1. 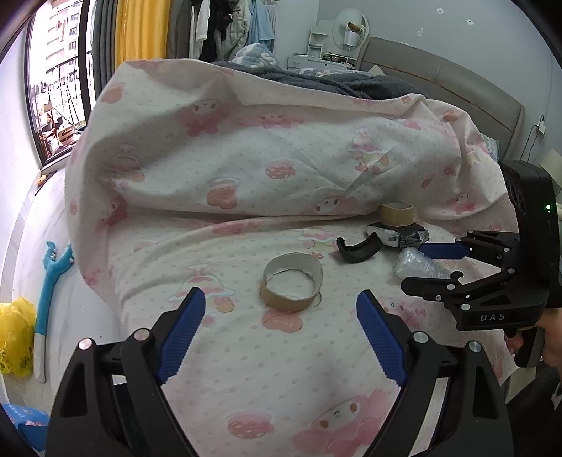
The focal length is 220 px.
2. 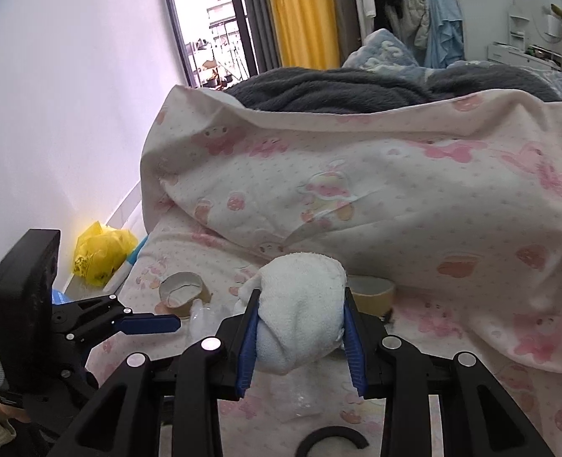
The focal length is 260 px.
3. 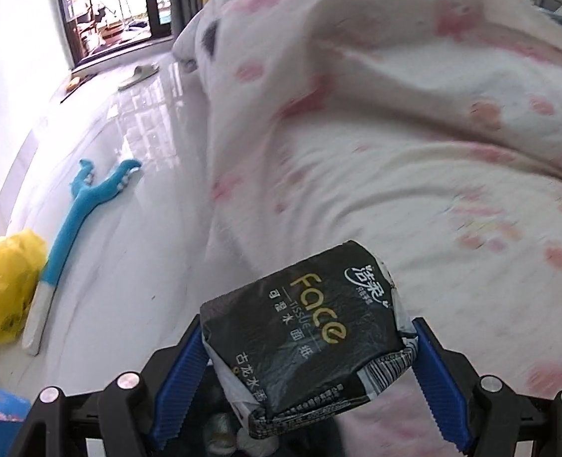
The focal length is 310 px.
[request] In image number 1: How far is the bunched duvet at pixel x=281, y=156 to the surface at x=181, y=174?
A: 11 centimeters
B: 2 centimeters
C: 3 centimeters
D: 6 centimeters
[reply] A
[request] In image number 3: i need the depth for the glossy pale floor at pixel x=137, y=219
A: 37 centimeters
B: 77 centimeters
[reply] B
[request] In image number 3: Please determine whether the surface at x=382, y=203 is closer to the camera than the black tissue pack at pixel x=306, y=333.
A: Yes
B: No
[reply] B
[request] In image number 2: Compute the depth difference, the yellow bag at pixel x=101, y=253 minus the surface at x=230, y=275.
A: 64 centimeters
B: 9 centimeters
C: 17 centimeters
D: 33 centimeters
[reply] A
